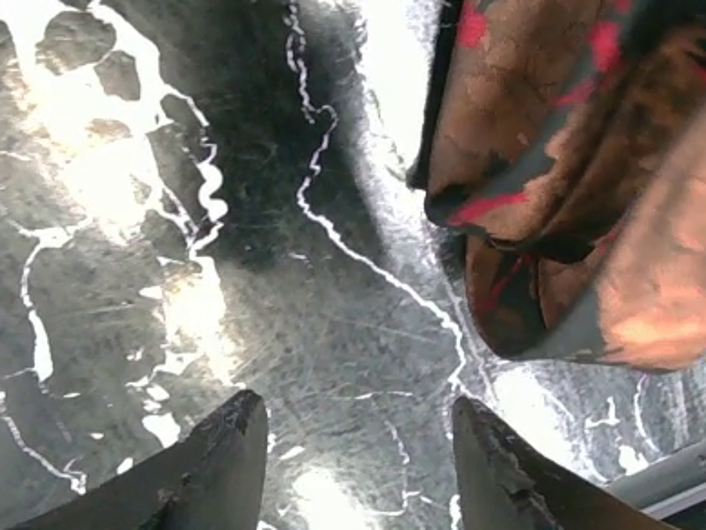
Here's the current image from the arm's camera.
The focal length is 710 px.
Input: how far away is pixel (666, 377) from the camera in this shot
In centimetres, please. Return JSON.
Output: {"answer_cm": 20.7}
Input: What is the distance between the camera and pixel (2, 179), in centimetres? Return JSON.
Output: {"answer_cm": 15.8}
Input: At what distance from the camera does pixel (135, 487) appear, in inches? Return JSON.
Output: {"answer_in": 3.6}
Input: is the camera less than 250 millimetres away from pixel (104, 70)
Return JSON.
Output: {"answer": true}
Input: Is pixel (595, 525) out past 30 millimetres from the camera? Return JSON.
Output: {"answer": true}
